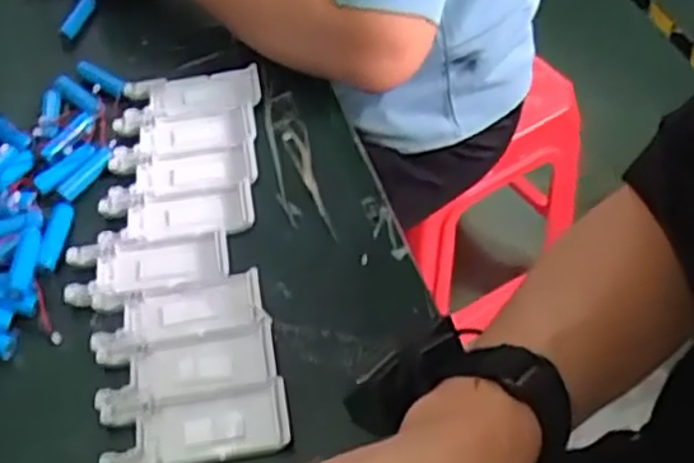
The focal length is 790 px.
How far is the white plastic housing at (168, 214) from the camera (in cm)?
54.4
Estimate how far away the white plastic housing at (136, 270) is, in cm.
51.9
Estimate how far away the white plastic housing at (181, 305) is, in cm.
49.6
